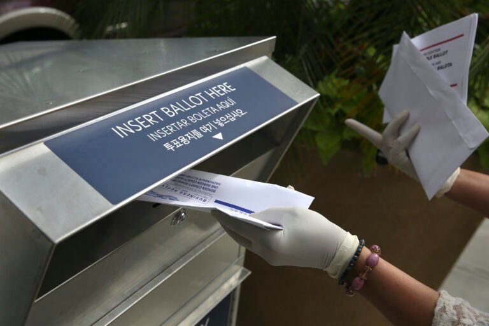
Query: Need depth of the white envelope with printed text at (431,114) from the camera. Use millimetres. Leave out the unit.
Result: 873
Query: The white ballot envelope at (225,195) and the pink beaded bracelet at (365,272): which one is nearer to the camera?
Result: white ballot envelope
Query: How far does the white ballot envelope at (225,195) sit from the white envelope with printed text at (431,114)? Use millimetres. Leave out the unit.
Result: 324
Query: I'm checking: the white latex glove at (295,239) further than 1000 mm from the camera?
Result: nope
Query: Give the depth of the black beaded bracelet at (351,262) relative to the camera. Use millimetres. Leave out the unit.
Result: 808
